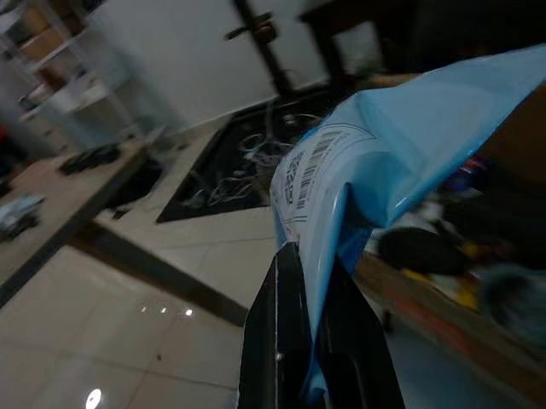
the point at <71, 220>/the point at <351, 184> farther from lens ... point at <71, 220>
the point at <351, 184> / the point at <259, 307> distance (cm) ... 3.5
the point at <217, 312> z-depth (cm) ... 75.1
3D distance between the point at <217, 312> and the point at <43, 222> (cm) ... 37.9
Euclidean the point at <450, 227>–the point at <71, 220> (cm) ... 52.2
lens-to-point at <450, 227> distance (cm) ... 43.7
